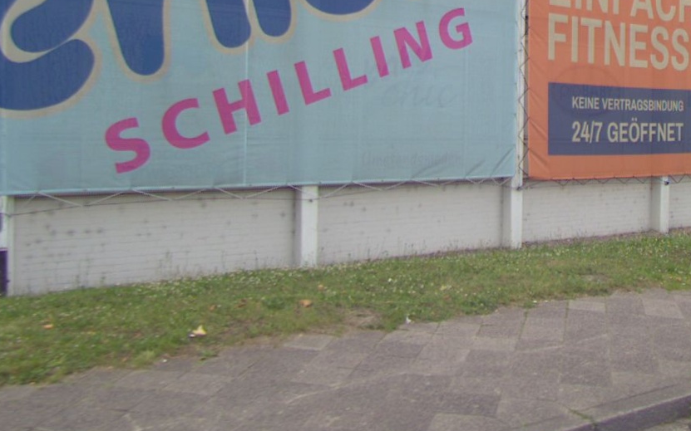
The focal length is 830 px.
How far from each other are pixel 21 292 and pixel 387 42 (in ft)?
18.4

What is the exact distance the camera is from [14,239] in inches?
404

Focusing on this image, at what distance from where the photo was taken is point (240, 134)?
11.1m

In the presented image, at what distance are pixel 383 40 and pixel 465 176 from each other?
2.49m

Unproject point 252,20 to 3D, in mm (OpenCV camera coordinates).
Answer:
(-1197, -2473, 10975)

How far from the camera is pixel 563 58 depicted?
13.6m

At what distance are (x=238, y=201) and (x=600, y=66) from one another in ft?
22.4

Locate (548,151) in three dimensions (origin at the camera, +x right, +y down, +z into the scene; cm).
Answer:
(342, -102, 1360)

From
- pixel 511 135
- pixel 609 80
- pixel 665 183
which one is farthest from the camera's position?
pixel 665 183

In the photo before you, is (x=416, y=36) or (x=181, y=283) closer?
(x=181, y=283)

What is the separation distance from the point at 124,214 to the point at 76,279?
90 cm

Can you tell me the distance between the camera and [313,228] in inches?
463

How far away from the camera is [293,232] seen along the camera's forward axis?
39.1 ft

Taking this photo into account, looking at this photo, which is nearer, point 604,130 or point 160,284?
point 160,284

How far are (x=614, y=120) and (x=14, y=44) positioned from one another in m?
9.63

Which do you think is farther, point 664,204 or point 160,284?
point 664,204

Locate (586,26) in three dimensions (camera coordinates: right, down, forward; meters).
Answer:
(4.20, -3.16, 13.77)

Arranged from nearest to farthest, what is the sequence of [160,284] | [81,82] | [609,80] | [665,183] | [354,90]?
[81,82] → [160,284] → [354,90] → [609,80] → [665,183]

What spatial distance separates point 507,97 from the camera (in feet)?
43.0

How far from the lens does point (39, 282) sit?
412 inches

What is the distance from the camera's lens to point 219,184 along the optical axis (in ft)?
36.1

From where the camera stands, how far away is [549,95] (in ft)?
44.3

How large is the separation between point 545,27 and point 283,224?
5.42 m
